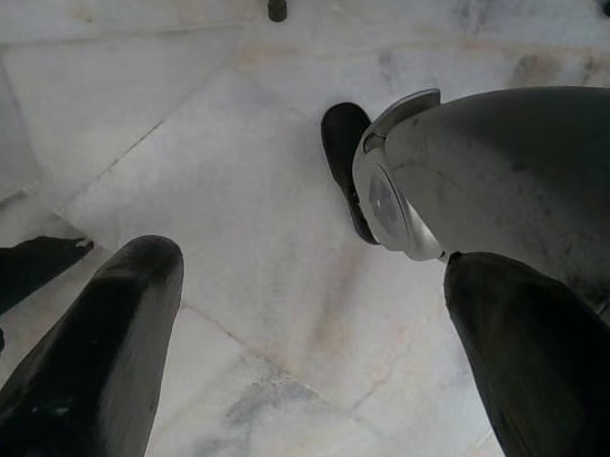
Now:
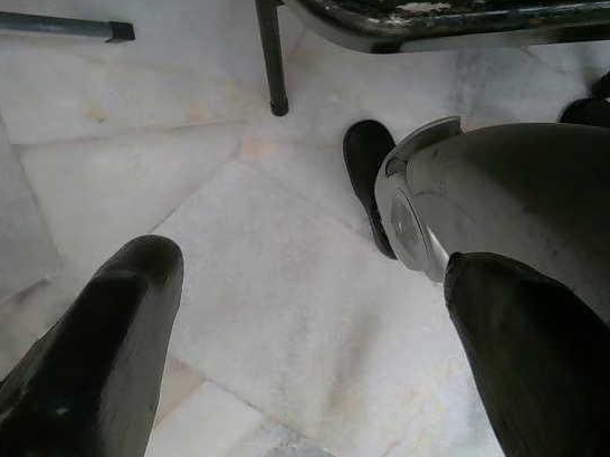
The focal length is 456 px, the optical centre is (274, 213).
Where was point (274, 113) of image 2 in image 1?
[271, 19]
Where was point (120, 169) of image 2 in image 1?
[106, 74]
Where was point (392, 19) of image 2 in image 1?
out of view
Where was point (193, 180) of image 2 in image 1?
[183, 89]
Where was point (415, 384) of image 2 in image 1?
[404, 319]
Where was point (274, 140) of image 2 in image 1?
[270, 49]
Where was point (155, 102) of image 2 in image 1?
[148, 3]
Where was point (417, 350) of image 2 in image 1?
[409, 282]
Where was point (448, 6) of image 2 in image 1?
out of view
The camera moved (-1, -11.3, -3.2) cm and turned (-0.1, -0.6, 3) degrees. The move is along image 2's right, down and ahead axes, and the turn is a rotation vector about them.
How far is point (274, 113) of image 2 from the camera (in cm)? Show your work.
In image 1: (271, 19)
Lens distortion: small
Corrected for the turn = (271, 19) rotated by (0.1, 0.6, -3) degrees = (266, 18)
Disparity in y = 18 - 113 = -95 px
Pixels from centre = 18 - 213 = -195 px
Depth = (focal length * move down - pixels from centre * move ahead) / disparity = (456 * (-11.3) - (-195) * (-3.2)) / (-95) = (-5152.8 - 624) / (-95) = -5776.8 / (-95) = 60.8 cm
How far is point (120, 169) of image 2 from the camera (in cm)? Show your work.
In image 1: (106, 74)
Lens distortion: small
Corrected for the turn = (106, 74) rotated by (0.1, 0.6, -3) degrees = (104, 83)
Disparity in y = 83 - 169 = -86 px
Pixels from centre = 83 - 213 = -130 px
Depth = (focal length * move down - pixels from centre * move ahead) / disparity = (456 * (-11.3) - (-130) * (-3.2)) / (-86) = (-5152.8 - 416) / (-86) = -5568.8 / (-86) = 64.8 cm
